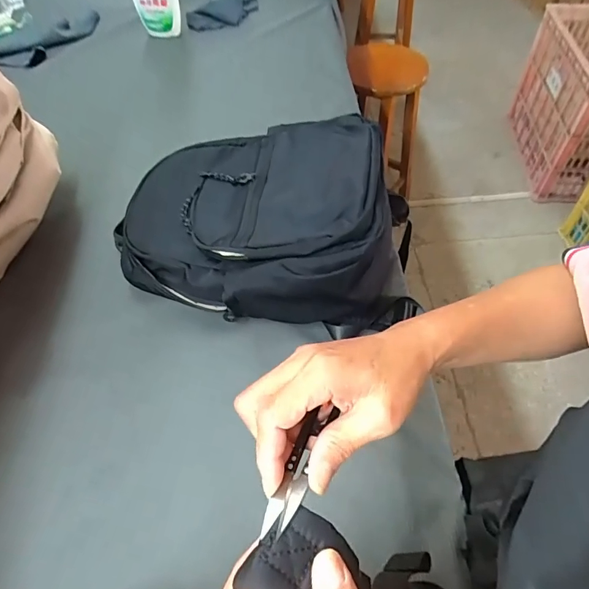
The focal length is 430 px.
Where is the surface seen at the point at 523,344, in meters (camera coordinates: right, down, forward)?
(0.165, 0.036, 0.308)

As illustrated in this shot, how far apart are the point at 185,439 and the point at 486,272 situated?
4.590ft

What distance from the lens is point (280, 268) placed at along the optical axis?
0.467m

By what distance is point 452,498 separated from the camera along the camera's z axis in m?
0.426

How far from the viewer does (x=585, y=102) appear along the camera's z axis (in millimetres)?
1427

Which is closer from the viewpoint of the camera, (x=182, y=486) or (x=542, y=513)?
(x=542, y=513)

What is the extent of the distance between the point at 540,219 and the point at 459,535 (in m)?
1.609

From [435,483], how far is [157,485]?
302mm

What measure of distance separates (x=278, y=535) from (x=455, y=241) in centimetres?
162.9

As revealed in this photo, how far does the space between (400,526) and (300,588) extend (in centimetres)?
24.8

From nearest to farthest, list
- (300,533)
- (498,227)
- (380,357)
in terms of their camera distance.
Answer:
(300,533), (380,357), (498,227)

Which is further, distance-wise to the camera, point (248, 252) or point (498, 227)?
point (498, 227)

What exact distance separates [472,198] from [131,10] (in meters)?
1.396

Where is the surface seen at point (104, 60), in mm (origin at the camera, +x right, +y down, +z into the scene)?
(-530, -652, 1162)

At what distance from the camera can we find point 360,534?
1.331 ft

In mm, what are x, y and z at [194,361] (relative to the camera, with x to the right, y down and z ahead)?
(-124, 83, 526)

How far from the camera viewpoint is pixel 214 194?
1.991ft

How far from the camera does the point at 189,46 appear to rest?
1.105m

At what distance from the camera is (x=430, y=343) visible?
263 millimetres

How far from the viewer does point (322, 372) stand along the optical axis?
0.743 feet

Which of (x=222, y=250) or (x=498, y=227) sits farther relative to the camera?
(x=498, y=227)

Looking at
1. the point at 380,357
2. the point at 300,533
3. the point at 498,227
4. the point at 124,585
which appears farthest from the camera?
the point at 498,227

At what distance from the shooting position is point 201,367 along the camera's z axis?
1.720ft
